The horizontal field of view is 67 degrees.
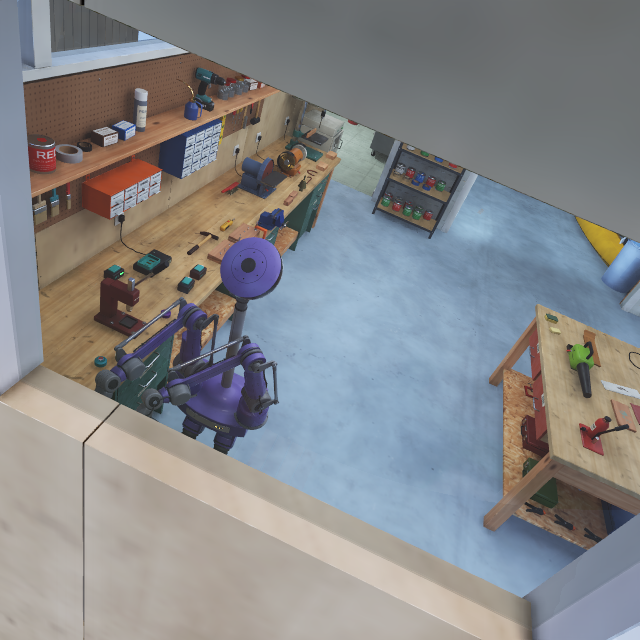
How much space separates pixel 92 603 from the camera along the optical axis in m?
1.223

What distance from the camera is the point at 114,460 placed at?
0.819 metres

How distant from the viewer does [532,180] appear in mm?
390

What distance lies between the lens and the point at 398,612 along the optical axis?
31.64 inches

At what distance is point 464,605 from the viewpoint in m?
0.804

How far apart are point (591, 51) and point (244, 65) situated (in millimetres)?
264

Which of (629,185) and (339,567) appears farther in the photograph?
(339,567)

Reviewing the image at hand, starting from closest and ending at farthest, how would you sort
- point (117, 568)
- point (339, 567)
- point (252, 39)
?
point (252, 39)
point (339, 567)
point (117, 568)

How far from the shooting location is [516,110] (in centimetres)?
36.8

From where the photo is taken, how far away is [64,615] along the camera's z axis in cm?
134.2

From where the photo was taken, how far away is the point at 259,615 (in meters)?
0.969

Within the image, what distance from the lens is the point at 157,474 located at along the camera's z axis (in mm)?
816

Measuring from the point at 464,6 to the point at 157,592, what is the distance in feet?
3.872

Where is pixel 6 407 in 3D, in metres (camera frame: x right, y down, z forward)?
(-0.538, 0.150, 0.834)

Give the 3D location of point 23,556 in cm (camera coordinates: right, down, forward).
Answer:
(-72.8, 58.1, 119.3)

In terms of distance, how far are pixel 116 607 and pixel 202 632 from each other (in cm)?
24.4

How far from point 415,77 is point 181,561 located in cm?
93.5

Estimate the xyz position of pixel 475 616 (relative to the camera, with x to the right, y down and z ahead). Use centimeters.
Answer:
(25.5, 48.5, 79.5)

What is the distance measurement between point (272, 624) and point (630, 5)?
3.568 feet

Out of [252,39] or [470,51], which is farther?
[252,39]

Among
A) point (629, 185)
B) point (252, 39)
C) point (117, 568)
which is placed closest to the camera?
point (629, 185)

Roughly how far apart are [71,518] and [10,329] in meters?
0.441

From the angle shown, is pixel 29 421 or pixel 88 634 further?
pixel 88 634
